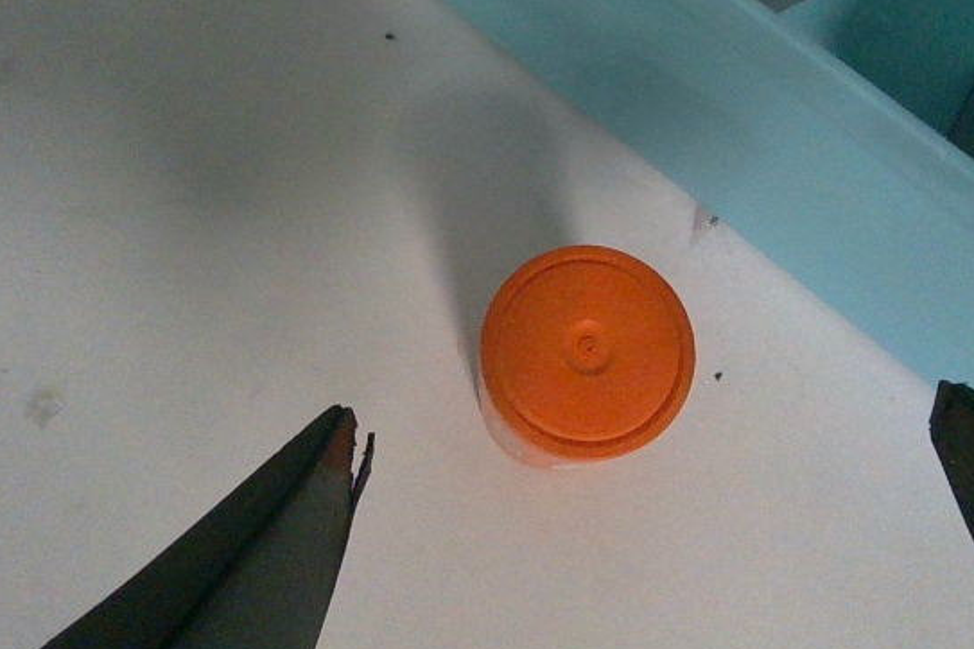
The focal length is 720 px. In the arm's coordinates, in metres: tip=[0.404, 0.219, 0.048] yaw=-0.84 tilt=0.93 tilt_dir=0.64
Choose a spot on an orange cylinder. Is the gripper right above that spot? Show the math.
Orange cylinder: at (585, 354)
Going straight down, the gripper lands at: (566, 455)
Gap right in the image: about 0.004 m
Gap up in the image: about 0.021 m
Image right, in the arm's axes = (cos(yaw), sin(yaw)) = (cos(-0.84), sin(-0.84)) = (0.667, -0.745)
Image up, in the arm's axes = (-sin(yaw), cos(yaw)) = (0.745, 0.667)
Move = gap right * image right + gap up * image up = 0.004 * (0.667, -0.745) + 0.021 * (0.745, 0.667) = (0.018, 0.011) m
Target = tip + move = (0.404, 0.219) + (0.018, 0.011) = (0.422, 0.230) m
Length of the move = sqrt(0.018^2 + 0.011^2) = 0.021 m
Lined up (within 0.02 m)? 0.021 >= 0.02, so no
